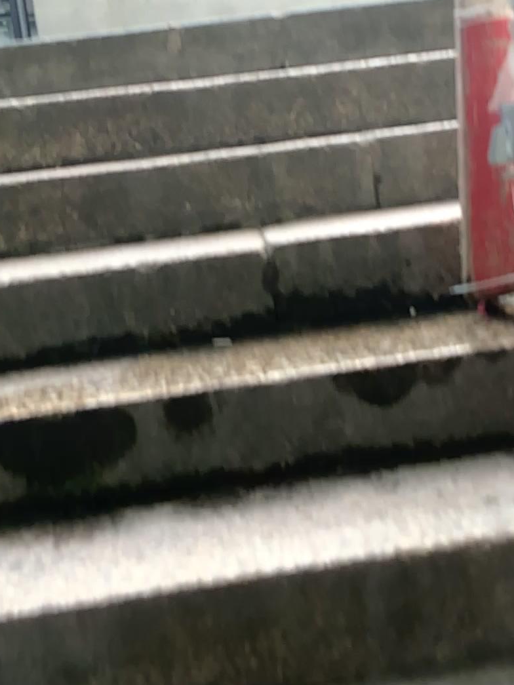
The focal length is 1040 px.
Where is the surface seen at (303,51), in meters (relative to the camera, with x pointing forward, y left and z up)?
(2.55, -0.11, 0.73)

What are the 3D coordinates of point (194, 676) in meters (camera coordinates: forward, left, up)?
(1.37, 0.08, -0.42)

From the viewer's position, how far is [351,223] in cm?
201

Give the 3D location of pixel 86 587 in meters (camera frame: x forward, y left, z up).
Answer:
(1.37, 0.22, -0.31)

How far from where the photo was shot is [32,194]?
217 cm

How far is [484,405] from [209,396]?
1.44 feet

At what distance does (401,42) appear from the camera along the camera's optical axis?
8.42ft

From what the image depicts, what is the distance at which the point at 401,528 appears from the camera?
4.49ft

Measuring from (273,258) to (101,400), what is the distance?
0.45m

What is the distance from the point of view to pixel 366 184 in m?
2.18

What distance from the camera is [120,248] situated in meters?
1.97

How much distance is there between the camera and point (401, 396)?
1.67 m

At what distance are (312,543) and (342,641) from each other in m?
0.14

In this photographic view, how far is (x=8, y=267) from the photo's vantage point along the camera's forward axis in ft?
6.38

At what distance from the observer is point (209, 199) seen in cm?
214
